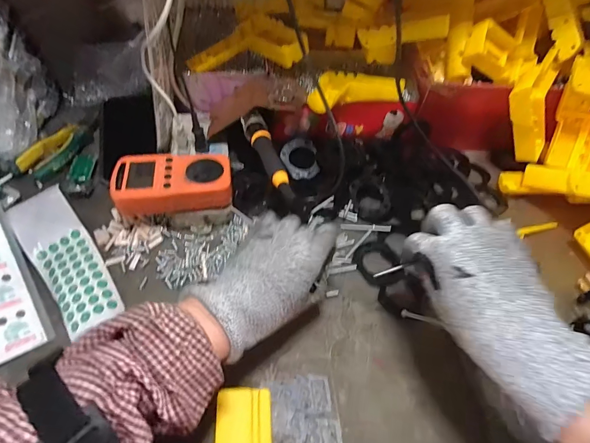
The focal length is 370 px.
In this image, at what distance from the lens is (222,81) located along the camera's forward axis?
1.719 feet

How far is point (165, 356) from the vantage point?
0.231 m

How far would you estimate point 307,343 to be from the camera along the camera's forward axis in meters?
0.373

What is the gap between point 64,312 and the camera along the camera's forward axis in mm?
363

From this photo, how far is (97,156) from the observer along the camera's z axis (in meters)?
0.491

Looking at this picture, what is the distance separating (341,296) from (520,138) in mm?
323

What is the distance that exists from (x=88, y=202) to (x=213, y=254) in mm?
185

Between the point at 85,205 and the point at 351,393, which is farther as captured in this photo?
the point at 85,205

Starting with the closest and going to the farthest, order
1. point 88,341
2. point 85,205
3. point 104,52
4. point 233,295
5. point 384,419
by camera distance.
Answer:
point 88,341, point 233,295, point 384,419, point 85,205, point 104,52

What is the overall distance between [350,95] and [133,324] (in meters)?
0.417

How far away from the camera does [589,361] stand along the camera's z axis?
214mm

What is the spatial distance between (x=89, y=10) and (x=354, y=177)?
47.5 centimetres

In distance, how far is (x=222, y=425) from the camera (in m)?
0.297

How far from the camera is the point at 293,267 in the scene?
12.16 inches

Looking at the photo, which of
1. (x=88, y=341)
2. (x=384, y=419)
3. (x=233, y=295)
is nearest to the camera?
(x=88, y=341)

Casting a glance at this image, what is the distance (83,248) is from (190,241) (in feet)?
0.374

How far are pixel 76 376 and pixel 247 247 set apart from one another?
0.155 meters

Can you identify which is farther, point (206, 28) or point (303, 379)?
point (206, 28)

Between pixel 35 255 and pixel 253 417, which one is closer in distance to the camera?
pixel 253 417

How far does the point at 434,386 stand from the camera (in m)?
0.353

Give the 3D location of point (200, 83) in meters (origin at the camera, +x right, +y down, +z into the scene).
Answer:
(-0.134, -0.194, 0.518)

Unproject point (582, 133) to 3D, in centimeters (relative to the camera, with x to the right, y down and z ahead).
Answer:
(38.7, -11.8, 49.8)

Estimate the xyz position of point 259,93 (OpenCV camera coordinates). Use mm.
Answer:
(-47, -167, 480)
